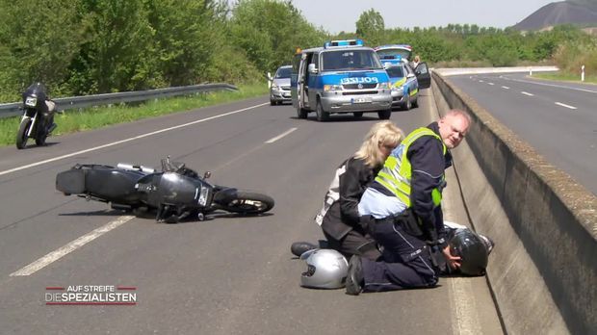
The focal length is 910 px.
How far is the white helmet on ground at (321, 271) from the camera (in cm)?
649.2
